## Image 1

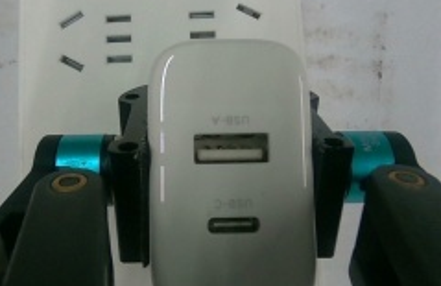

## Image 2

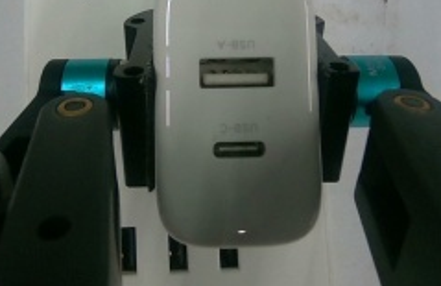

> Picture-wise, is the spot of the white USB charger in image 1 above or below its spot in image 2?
below
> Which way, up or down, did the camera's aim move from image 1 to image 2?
down
